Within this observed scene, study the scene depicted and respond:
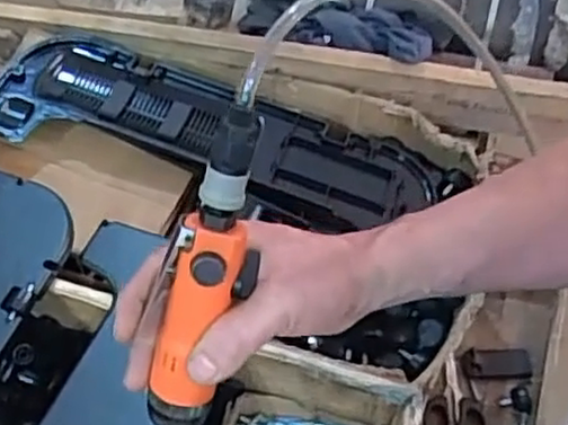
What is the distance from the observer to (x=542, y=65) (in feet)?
3.069

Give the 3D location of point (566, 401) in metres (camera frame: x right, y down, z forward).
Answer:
(0.287, 0.193, 0.838)

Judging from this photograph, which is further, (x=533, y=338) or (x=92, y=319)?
(x=533, y=338)

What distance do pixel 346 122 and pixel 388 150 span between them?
0.082m

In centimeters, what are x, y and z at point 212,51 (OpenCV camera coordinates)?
(-8.5, -19.0, 93.9)

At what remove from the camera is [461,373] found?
3.003 feet

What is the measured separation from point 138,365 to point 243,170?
0.151 m

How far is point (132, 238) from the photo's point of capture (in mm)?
740

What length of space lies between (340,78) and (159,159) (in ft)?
0.759

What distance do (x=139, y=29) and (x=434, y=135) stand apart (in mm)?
364

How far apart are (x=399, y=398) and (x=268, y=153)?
12.07 inches

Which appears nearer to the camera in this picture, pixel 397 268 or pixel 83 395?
pixel 397 268

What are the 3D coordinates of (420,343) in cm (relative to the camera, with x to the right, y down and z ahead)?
(13.3, 12.7, 79.1)

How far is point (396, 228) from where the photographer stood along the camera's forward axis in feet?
1.633

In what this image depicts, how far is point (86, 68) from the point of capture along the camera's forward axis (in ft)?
3.026

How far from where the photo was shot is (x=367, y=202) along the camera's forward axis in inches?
33.42

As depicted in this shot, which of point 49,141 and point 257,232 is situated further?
point 49,141

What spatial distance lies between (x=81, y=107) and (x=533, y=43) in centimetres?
51.9

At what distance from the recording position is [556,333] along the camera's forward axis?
89.7 centimetres

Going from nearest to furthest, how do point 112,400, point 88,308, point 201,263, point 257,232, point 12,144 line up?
point 201,263
point 257,232
point 112,400
point 88,308
point 12,144

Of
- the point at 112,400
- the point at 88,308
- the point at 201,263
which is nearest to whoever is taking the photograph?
the point at 201,263

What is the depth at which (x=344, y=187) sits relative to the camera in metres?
0.852

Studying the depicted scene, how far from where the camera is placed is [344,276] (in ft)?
1.553
